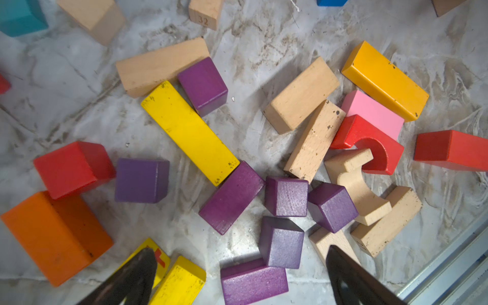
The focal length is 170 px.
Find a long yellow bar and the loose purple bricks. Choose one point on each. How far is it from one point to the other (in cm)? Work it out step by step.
Long yellow bar: pixel (189, 132), depth ~ 14.0 cm
Loose purple bricks: pixel (286, 196), depth ~ 14.1 cm
Offset in the image plane ~ 9.4 cm
Depth offset = 14.1 - 14.0 = 0.1 cm
Distance = sqrt(offset in the image plane**2 + depth offset**2) = sqrt(9.4**2 + 0.1**2) = 9.4 cm
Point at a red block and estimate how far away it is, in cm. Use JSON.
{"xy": [71, 169], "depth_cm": 11.8}
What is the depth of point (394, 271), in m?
0.188
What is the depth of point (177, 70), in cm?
13.9
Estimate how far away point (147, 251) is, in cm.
8.8
